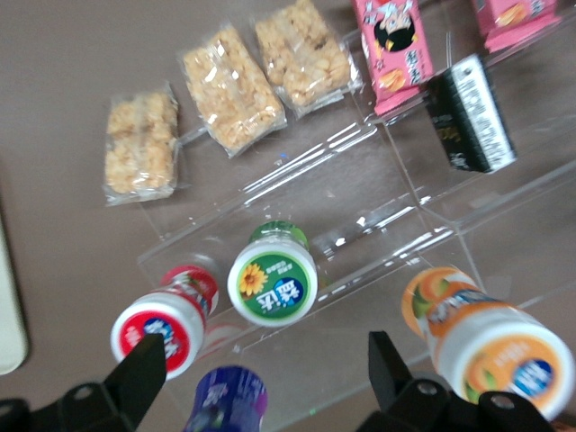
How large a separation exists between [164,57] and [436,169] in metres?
0.30

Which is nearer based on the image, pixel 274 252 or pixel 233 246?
pixel 274 252

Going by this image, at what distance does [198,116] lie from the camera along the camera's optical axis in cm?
36.0

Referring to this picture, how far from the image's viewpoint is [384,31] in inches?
11.14

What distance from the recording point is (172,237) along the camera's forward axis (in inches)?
15.09

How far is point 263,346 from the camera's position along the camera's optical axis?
402 mm

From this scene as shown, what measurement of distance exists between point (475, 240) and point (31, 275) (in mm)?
502

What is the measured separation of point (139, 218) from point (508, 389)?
356mm

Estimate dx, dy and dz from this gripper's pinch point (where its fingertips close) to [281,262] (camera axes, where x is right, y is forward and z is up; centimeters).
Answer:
(0.3, 5.7, 2.5)

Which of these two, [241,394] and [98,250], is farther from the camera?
[98,250]

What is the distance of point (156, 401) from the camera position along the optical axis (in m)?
0.42

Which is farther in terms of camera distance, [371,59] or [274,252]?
[371,59]

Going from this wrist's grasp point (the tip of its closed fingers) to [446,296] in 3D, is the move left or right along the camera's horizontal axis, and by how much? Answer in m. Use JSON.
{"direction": "right", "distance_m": 0.098}

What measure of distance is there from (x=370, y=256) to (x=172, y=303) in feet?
0.75

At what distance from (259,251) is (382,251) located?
20.8 centimetres

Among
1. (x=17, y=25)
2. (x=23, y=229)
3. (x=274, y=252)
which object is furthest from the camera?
(x=23, y=229)

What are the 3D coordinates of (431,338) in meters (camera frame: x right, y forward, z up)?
(0.074, 0.182, -0.065)

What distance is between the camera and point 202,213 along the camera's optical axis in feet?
1.24

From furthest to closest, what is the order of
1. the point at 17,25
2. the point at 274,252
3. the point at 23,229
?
the point at 23,229 > the point at 17,25 > the point at 274,252

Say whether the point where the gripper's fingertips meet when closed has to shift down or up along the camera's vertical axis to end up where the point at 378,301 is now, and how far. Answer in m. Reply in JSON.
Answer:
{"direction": "down", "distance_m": 0.043}

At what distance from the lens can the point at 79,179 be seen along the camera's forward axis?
1.228 ft

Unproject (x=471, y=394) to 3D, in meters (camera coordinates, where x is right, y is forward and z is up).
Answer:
(0.081, 0.155, -0.080)

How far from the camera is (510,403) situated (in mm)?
87

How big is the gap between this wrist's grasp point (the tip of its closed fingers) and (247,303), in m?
0.07

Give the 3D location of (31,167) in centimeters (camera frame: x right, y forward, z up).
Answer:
(-28.3, 37.3, 5.3)

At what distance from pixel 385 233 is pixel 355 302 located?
0.09 metres

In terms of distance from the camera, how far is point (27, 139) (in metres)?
0.37
